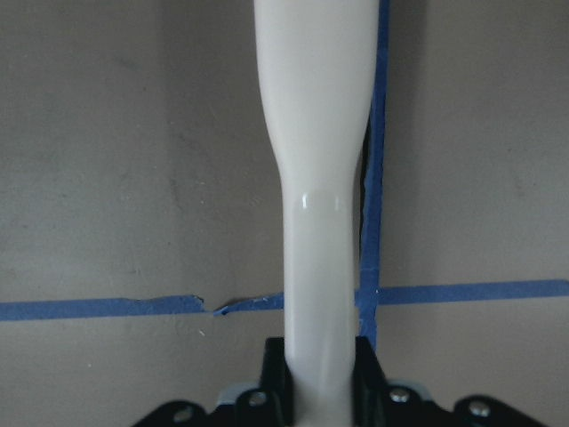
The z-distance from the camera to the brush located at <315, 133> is 134 millimetres.
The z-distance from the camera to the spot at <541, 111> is 186 millimetres.
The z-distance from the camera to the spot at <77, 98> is 176 millimetres.
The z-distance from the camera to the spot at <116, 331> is 208 millimetres.
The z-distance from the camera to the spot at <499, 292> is 211 millimetres.
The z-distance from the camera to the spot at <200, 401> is 222 millimetres.
